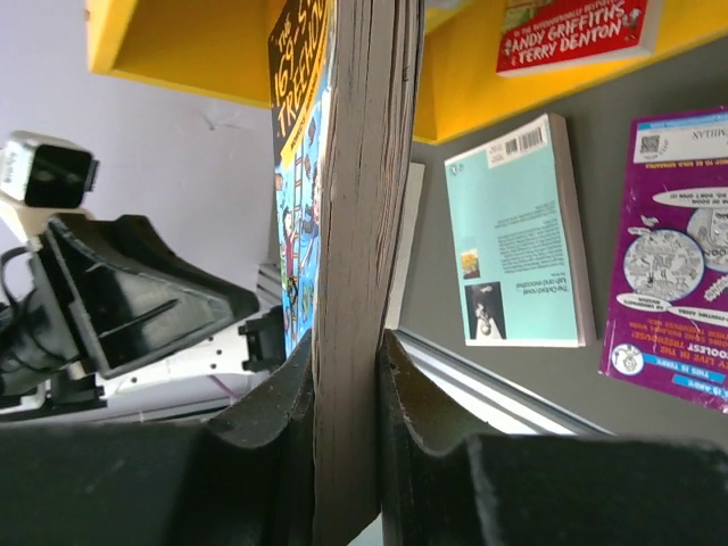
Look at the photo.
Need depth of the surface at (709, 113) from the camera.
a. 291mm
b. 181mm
a. 291mm
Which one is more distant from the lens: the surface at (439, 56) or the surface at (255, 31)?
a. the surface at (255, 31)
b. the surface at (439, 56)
b. the surface at (439, 56)
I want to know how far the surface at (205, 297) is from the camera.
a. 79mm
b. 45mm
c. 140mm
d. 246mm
d. 246mm
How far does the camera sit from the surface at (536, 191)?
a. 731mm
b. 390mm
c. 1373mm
b. 390mm
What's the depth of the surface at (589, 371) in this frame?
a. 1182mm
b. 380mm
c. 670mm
b. 380mm
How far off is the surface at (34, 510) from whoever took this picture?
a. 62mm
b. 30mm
b. 30mm
